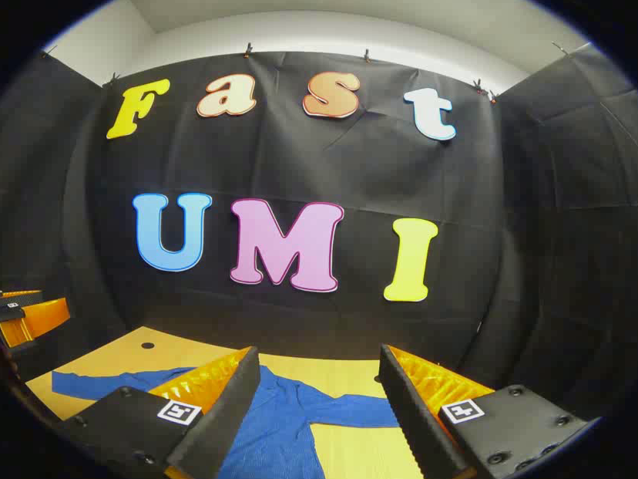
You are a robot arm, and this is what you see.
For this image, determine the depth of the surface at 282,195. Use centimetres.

73.5cm

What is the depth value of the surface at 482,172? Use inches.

29.2in

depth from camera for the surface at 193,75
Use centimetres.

69.9cm

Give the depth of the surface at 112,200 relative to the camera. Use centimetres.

69.5cm

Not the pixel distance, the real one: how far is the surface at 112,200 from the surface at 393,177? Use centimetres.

103.5cm

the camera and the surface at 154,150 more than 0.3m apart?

yes

